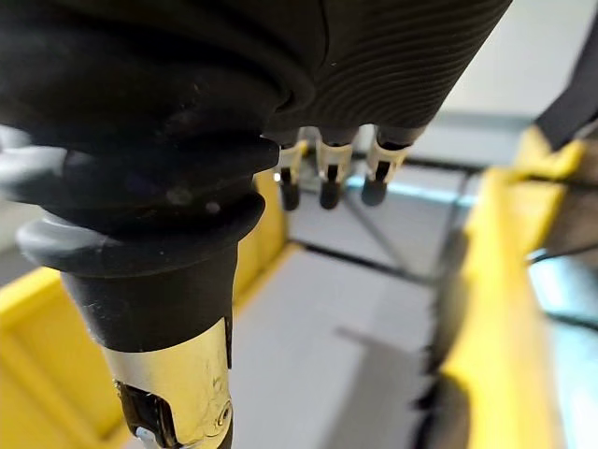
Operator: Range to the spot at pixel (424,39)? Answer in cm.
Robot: 6.3 centimetres from the camera.
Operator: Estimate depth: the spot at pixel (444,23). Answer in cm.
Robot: Maybe 6.1 centimetres.
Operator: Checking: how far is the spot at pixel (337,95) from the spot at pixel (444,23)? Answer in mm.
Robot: Around 28 millimetres, point to point.
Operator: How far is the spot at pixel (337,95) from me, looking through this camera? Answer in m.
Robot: 0.079 metres, roughly.
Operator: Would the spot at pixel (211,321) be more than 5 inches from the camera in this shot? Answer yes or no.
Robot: no
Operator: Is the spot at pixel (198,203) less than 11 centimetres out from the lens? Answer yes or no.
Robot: yes
